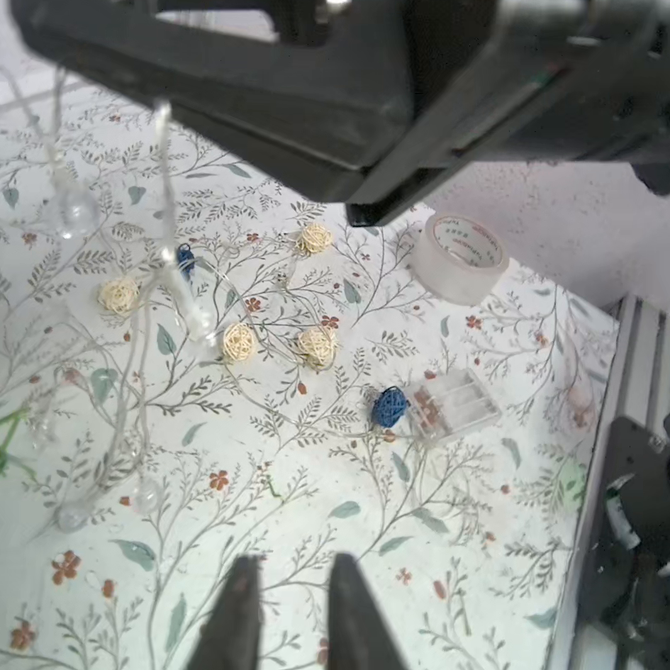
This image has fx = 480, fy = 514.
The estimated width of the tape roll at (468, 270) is 9.2 cm.
